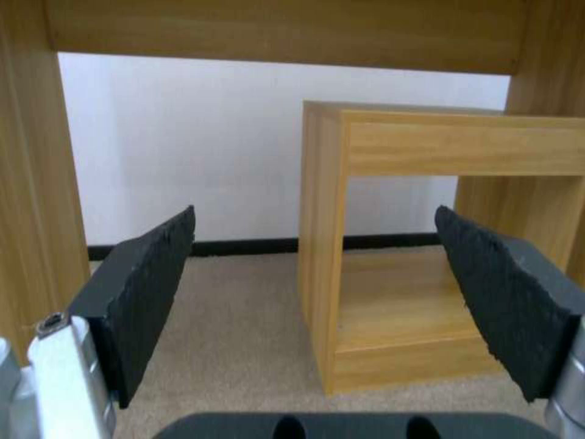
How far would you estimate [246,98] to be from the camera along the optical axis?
104.6 cm

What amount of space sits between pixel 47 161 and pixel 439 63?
104.5cm

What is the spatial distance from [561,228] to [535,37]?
0.408 metres

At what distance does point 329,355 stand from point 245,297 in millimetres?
399

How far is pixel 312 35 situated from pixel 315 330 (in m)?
0.581

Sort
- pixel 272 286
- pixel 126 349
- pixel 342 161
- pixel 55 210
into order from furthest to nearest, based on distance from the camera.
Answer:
1. pixel 272 286
2. pixel 55 210
3. pixel 342 161
4. pixel 126 349

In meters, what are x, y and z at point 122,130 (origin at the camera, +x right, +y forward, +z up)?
(-0.590, 1.024, 0.236)

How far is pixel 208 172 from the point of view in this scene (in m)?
1.096

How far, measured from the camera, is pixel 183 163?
107.7cm

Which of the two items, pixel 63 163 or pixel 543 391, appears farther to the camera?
pixel 63 163

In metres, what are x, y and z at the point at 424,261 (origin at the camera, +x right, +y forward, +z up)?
(0.419, 0.938, -0.096)

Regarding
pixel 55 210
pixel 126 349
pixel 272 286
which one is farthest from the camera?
pixel 272 286

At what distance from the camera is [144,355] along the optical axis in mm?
88

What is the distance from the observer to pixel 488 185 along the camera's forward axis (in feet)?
2.658

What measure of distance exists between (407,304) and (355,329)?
0.172 meters

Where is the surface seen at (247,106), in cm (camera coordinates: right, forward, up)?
(-15.9, 105.3, 30.5)

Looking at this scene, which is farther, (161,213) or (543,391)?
(161,213)

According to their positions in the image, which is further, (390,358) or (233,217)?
(233,217)

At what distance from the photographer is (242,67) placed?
1.019 metres

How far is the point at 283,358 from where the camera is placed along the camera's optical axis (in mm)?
744

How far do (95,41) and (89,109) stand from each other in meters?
0.325

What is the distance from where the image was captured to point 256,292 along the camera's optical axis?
968 millimetres

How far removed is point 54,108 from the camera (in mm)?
719
